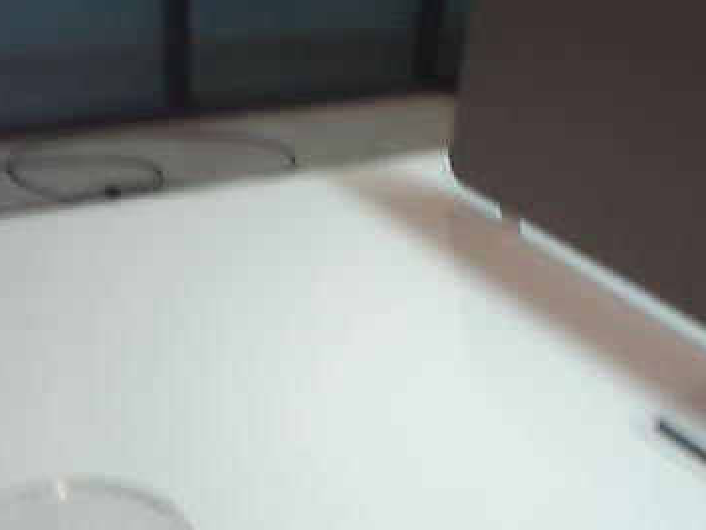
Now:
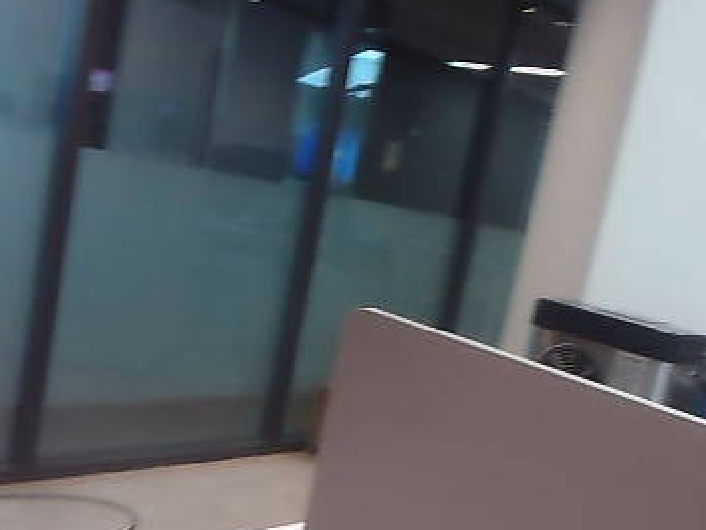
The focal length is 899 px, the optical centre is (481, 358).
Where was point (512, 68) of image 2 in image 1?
out of view
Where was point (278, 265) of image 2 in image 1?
out of view
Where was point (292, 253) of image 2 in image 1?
out of view
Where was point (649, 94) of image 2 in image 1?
out of view
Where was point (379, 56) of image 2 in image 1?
out of view
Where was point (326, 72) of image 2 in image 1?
out of view
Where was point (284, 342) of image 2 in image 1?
out of view
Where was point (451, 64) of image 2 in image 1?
out of view
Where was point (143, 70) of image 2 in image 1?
out of view
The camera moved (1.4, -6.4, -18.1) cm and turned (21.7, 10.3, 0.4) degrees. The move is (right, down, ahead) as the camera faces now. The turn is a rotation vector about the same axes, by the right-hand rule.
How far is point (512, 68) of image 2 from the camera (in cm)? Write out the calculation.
Match in image 1: out of view, so can't triangulate
Estimated depth ≈ 420.8 cm
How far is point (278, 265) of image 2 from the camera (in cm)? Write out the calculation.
Match in image 1: out of view, so can't triangulate
Estimated depth ≈ 358.6 cm
